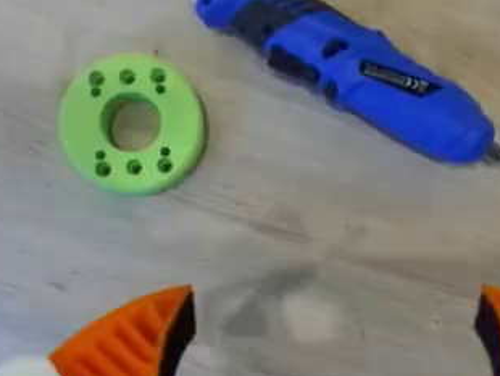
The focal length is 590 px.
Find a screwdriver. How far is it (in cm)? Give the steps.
Pixel: (402, 99)
Edge pixels: (341, 109), (383, 35)
Apparent size = √((383 - 341)² + (109 - 35)²) = 85 px
Actual size ≈ 5.4 cm
Distance = focal length × actual size / apparent size = 590 × 5.4 / 85 = 37.5 cm
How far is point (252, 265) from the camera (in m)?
0.416
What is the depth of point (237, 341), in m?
0.415
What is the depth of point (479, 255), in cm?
43.4
